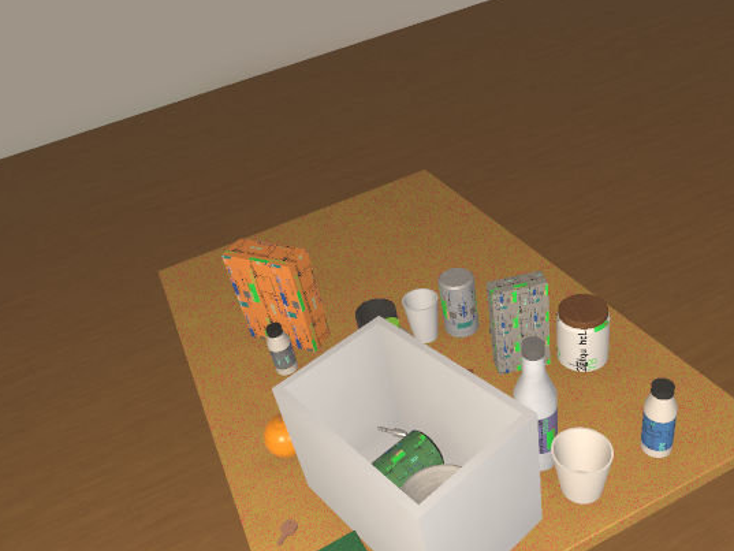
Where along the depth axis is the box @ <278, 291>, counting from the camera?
~1.25 meters

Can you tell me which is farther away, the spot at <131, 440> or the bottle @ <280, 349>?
The spot at <131, 440>

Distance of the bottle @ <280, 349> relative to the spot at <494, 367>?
~0.39 meters

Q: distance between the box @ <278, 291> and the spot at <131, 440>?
~1.26 meters

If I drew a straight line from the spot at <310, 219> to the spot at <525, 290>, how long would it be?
~0.80 meters

